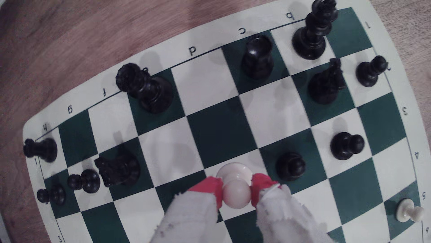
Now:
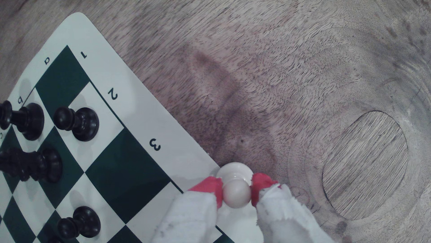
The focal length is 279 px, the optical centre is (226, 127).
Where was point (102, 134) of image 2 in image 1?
[376, 88]
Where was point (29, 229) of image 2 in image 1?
[248, 138]
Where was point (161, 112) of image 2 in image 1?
[410, 94]
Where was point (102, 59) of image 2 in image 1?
[379, 38]
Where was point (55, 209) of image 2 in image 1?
[310, 127]
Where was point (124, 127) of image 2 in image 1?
[390, 91]
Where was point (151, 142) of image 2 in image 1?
[403, 109]
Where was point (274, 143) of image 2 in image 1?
out of view
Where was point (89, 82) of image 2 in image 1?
[369, 47]
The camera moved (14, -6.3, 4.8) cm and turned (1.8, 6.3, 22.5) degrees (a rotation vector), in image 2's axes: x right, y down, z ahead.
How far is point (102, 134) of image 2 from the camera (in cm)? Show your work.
Match in image 1: (376, 88)
Lens distortion: too large to triangulate
Depth ≈ 13.7 cm
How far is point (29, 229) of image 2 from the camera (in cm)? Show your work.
Match in image 1: (248, 138)
Lens distortion: too large to triangulate
Depth ≈ 13.1 cm
